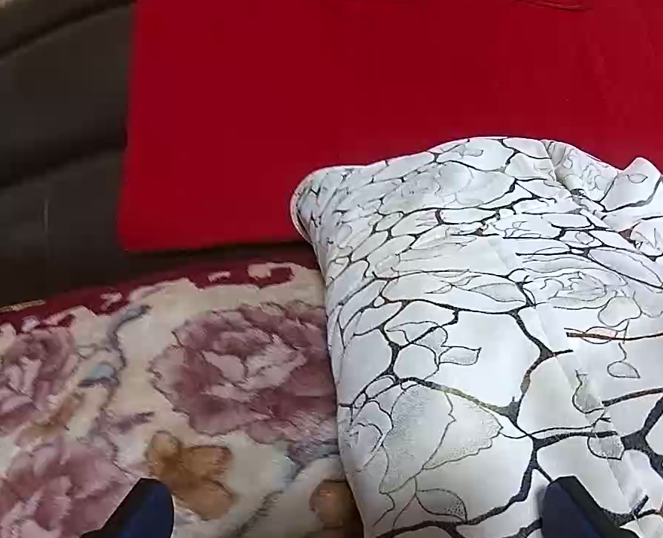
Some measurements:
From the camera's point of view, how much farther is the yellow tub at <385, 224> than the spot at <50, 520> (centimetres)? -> Yellow tub not visible
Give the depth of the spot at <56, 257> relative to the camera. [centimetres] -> Approx. 59.1 centimeters
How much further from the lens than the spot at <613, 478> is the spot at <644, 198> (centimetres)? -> Approx. 11.8 centimeters
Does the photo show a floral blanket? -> Yes
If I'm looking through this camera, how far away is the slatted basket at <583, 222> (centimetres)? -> Not visible
